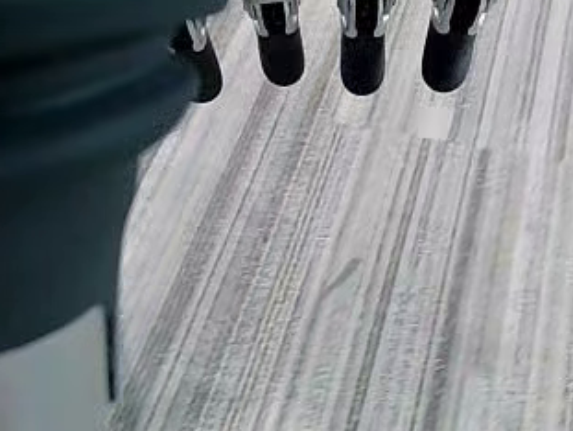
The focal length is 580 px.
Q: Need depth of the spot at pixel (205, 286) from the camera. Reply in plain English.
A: Roughly 613 mm.
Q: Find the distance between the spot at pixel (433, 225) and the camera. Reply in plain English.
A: About 602 mm.
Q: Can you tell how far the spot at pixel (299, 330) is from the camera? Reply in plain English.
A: The spot at pixel (299, 330) sits about 579 mm away.
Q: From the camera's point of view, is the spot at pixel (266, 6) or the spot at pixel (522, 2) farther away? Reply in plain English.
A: The spot at pixel (522, 2) lies farther out.
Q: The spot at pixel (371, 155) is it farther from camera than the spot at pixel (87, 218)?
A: Yes.
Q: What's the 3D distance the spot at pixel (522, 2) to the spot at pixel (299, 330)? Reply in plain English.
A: Best guess: 492 mm.
